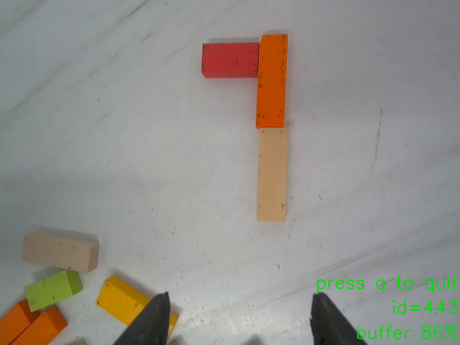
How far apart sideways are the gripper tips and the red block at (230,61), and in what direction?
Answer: Around 1.4 centimetres to the left.
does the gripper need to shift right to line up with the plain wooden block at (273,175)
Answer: Yes
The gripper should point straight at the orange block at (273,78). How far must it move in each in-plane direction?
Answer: Roughly 3.1 centimetres to the right and 6.1 centimetres up.
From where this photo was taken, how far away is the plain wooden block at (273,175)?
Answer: 23.7 centimetres, roughly.
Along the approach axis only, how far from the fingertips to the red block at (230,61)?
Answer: Around 20.7 centimetres to go.
